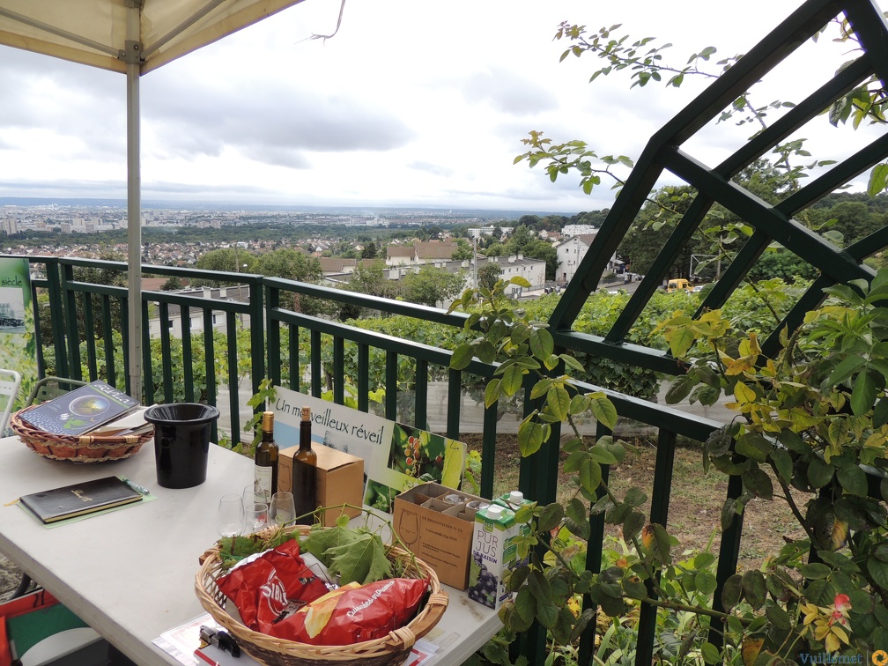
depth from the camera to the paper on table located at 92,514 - 1.66 m
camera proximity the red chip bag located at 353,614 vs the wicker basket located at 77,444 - The red chip bag
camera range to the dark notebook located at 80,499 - 1.70 m
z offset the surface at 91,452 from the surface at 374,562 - 0.52 m
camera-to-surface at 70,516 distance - 1.63 m
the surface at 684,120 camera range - 1.44 m
